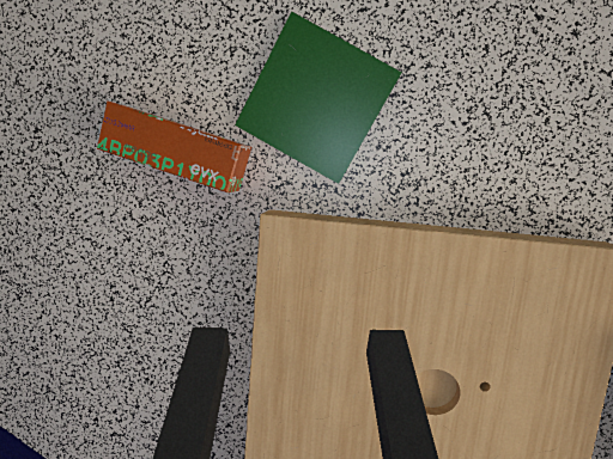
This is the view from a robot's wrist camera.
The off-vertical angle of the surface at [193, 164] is 90°.
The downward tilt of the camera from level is 79°.
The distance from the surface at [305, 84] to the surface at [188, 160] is 7 cm.
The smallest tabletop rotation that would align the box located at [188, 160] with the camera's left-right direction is 18°.
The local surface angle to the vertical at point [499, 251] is 90°.
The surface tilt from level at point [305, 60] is 0°.
